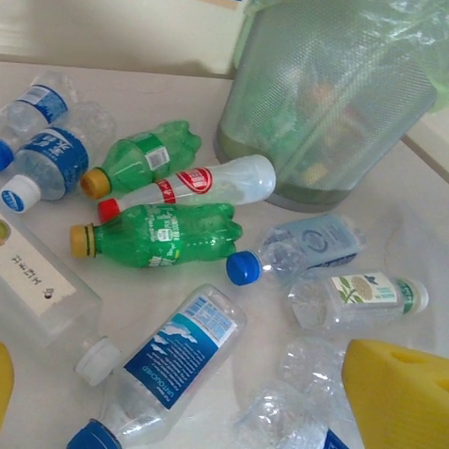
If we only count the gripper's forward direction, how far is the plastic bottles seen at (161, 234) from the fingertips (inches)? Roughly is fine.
The forward distance from the fingertips along the gripper's axis to the plastic bottles seen at (161, 234) is 9 inches.
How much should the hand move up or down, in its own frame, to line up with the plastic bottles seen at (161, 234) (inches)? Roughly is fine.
In the gripper's frame, the vertical correction needed to align with the plastic bottles seen at (161, 234) is 3 inches down.
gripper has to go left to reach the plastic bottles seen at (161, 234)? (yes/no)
yes
